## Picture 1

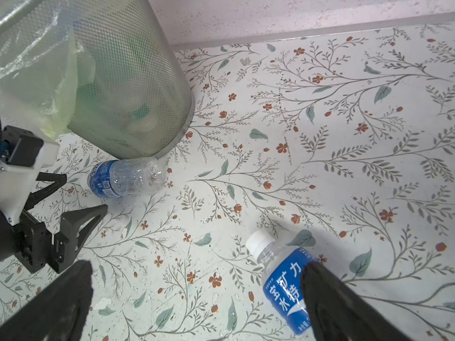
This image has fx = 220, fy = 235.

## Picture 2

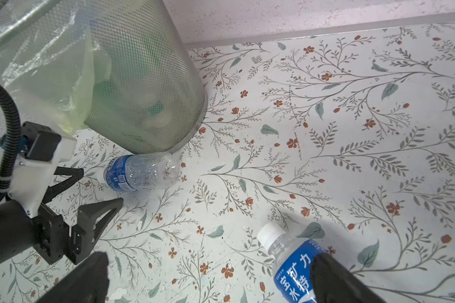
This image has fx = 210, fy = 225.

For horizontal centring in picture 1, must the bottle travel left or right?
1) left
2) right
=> 2
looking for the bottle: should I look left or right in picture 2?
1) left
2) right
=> 1
